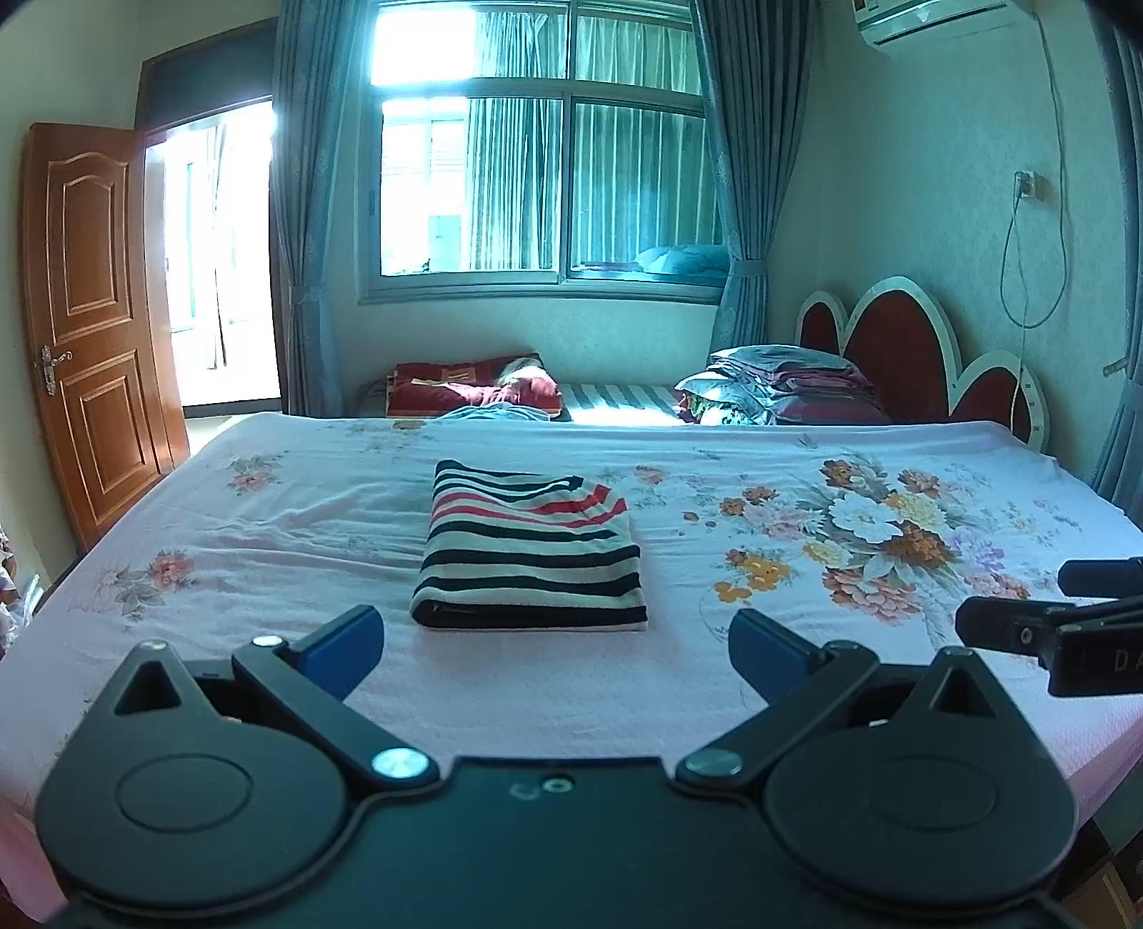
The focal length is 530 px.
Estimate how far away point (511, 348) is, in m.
2.253
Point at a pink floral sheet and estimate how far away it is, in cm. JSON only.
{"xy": [847, 534], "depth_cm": 65.2}
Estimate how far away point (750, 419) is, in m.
1.524
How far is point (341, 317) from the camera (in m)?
2.085
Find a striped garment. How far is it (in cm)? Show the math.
Pixel: (521, 549)
Edges: (428, 542), (638, 569)
Size in pixels = √((638 - 428)² + (569 - 542)²) = 212 px
Actual size ≈ 20.8 cm
Distance from the camera = focal length · actual size / size in pixels = 530 · 20.8 / 212 = 52.0 cm
